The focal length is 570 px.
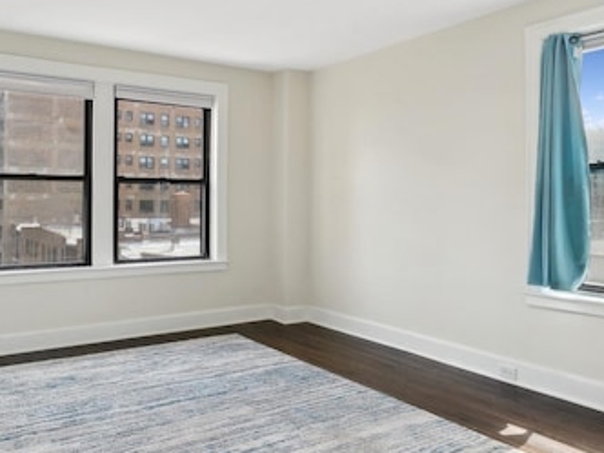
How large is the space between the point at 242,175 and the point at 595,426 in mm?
3662

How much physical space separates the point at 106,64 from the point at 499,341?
151 inches

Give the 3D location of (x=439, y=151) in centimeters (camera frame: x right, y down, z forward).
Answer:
(106, -58, 452)

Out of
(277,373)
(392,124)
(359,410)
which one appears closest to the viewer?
(359,410)

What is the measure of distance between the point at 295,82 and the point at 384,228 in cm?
186

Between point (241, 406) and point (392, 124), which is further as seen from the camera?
point (392, 124)

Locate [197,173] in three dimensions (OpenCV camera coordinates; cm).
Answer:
(-104, -52, 556)

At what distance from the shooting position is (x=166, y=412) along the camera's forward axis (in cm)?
330

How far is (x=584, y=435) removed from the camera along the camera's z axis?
315cm

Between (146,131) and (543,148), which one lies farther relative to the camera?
(146,131)

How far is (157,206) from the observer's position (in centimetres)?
528

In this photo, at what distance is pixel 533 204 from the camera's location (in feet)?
12.6

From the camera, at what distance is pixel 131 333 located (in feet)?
16.5

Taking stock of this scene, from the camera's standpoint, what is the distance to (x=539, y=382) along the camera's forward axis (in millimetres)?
3859

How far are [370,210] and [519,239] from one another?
149 centimetres

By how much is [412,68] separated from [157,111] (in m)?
2.32

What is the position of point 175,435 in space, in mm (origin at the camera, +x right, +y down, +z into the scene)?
(-673, 1104, 2983)

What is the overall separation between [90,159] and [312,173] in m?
2.24

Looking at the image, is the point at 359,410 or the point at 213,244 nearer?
the point at 359,410

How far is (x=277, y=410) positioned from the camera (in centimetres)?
339

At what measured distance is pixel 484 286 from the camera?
4.21 metres

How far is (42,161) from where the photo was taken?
15.0 feet

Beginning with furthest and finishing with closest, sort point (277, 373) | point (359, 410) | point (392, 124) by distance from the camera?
1. point (392, 124)
2. point (277, 373)
3. point (359, 410)
